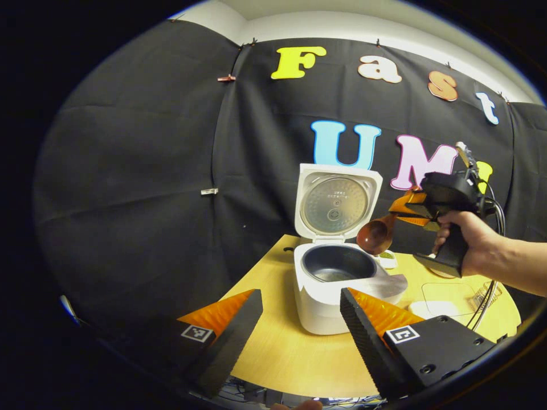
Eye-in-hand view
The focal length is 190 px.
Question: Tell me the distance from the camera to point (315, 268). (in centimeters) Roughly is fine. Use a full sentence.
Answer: The camera's distance to point (315, 268) comes out to 54 cm.

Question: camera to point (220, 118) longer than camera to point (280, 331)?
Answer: Yes

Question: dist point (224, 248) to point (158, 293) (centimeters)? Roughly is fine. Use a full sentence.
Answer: A string stretched from point (224, 248) to point (158, 293) would measure 51 cm.

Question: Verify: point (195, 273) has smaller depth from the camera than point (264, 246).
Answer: Yes

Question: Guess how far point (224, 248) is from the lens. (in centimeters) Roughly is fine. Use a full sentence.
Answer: From the lens, point (224, 248) is about 106 cm away.

